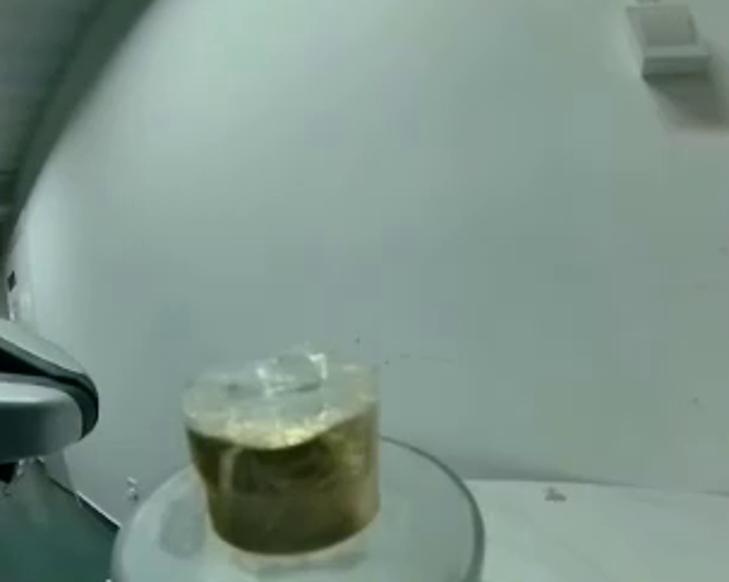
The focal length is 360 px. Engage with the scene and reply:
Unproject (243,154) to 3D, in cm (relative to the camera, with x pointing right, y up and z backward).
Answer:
(-26.0, 31.7, -80.9)

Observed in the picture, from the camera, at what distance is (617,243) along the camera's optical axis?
1.481 ft

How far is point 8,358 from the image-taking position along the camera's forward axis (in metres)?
0.11

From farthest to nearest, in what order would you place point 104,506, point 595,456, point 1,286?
point 1,286
point 104,506
point 595,456

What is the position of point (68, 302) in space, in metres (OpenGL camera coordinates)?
(-1.529, 0.037, -1.564)

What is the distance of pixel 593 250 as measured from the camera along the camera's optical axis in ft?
1.53

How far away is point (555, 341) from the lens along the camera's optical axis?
1.593ft

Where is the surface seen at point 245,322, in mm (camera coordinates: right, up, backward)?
(-270, -64, -807)

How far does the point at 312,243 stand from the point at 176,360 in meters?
0.60

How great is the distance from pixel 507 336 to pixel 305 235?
0.41 meters

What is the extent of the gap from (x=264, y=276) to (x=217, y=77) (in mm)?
543

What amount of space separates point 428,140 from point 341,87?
21.0cm

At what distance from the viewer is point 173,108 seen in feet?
3.17

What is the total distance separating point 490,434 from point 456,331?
167 mm

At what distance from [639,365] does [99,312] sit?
1.71 metres

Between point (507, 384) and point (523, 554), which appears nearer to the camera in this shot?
point (523, 554)

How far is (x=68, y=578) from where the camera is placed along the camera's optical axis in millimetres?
1040

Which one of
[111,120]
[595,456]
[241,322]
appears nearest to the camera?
[595,456]

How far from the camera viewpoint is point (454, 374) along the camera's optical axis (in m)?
0.56

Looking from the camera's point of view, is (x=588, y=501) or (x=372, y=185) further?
(x=372, y=185)

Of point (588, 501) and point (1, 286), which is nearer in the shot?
point (588, 501)

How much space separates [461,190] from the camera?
563 millimetres

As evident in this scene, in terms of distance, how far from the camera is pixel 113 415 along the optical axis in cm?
129.6
